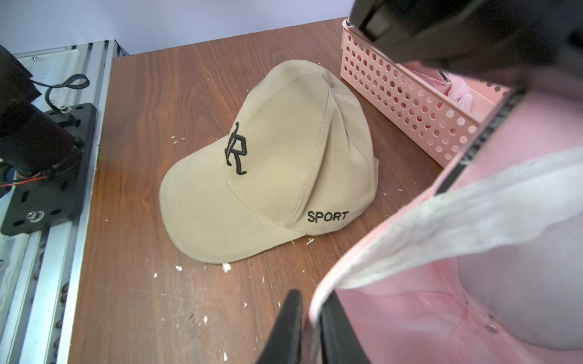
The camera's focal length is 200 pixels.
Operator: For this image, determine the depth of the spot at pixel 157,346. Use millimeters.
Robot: Maybe 188 mm.
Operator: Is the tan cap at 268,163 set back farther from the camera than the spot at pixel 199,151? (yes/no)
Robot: no
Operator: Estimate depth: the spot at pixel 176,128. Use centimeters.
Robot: Estimated at 32.6 cm.
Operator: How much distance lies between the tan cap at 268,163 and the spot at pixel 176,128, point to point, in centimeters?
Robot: roughly 20.9 cm
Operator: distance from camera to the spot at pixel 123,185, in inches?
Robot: 10.7 in from the camera.
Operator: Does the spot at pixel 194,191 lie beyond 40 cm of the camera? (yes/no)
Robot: no
